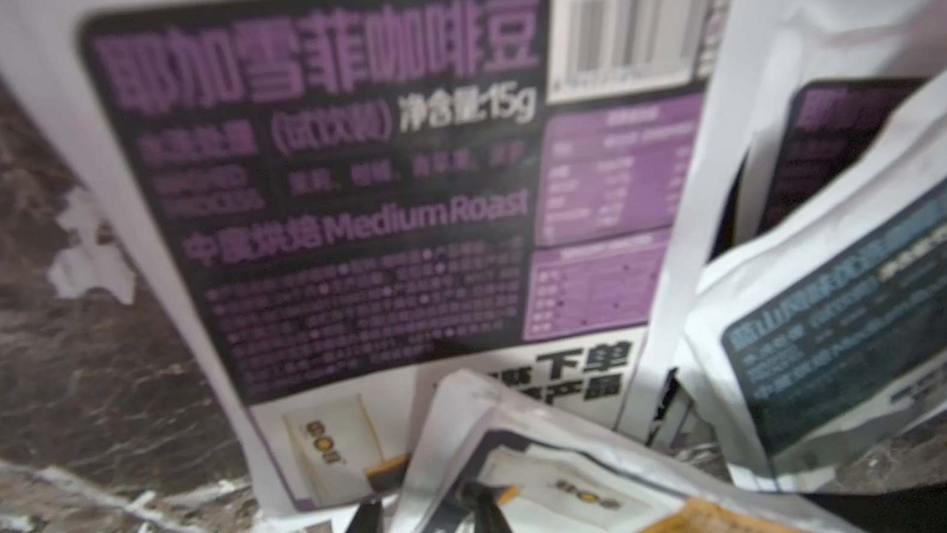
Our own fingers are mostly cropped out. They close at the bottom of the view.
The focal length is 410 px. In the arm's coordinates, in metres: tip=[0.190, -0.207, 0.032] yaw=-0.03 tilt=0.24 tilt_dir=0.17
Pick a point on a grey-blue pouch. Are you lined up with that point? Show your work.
Grey-blue pouch: at (865, 313)
Where the gripper would land: (425, 511)
Offset right in the picture ≈ 0.097 m
Offset up in the picture ≈ 0.046 m
Picture right, in the arm's axes = (cos(yaw), sin(yaw)) = (cos(-0.03), sin(-0.03)) = (1.000, -0.030)
Picture up, in the arm's axes = (-sin(yaw), cos(yaw)) = (0.030, 1.000)
Move = offset right × picture right + offset up × picture up = 0.097 × (1.000, -0.030) + 0.046 × (0.030, 1.000) = (0.098, 0.043) m
New position = tip + move = (0.190, -0.207) + (0.098, 0.043) = (0.288, -0.164) m
Length of the move = √(0.098² + 0.043²) = 0.107 m
Lined up (within 0.02 m)? 0.107 ≥ 0.02, so no
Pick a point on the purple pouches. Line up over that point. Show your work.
Purple pouches: at (364, 186)
Where the gripper would land: (425, 511)
Offset right in the picture ≈ -0.010 m
Offset up in the picture ≈ 0.075 m
Picture right, in the arm's axes = (cos(yaw), sin(yaw)) = (cos(-0.03), sin(-0.03)) = (1.000, -0.030)
Picture up, in the arm's axes = (-sin(yaw), cos(yaw)) = (0.030, 1.000)
Move = offset right × picture right + offset up × picture up = -0.010 × (1.000, -0.030) + 0.075 × (0.030, 1.000) = (-0.008, 0.075) m
New position = tip + move = (0.190, -0.207) + (-0.008, 0.075) = (0.182, -0.132) m
Length of the move = √((-0.008)² + 0.075²) = 0.075 m
Lined up before the move (within 0.02 m)? 0.075 ≥ 0.02, so no
